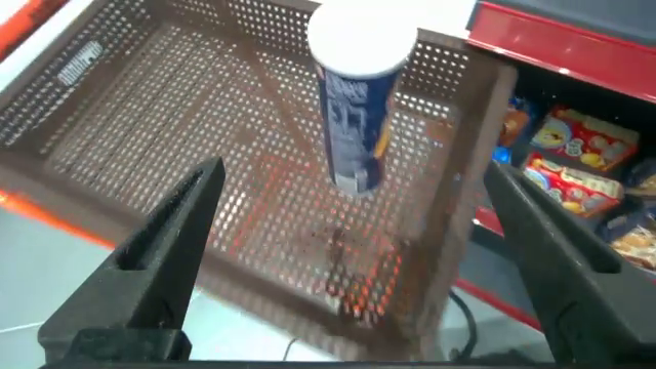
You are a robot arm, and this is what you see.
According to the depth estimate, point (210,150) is 438 mm from the camera.
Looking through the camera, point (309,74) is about 469 mm away.
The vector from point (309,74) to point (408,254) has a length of 279 mm.
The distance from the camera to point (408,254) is 364 mm.
